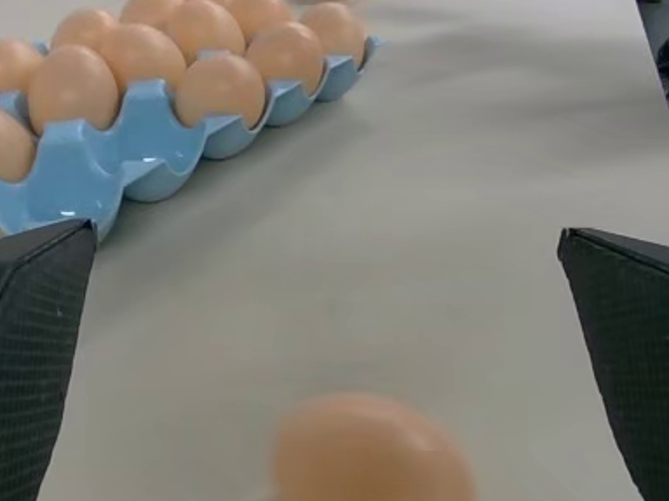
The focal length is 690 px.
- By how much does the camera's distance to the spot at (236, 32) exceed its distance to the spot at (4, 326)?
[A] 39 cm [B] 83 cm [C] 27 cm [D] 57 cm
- [C] 27 cm
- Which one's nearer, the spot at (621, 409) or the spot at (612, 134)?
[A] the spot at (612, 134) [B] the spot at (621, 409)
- [B] the spot at (621, 409)
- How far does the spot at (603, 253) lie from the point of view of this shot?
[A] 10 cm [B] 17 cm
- [A] 10 cm
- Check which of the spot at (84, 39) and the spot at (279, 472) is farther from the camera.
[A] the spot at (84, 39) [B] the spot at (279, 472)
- [A] the spot at (84, 39)
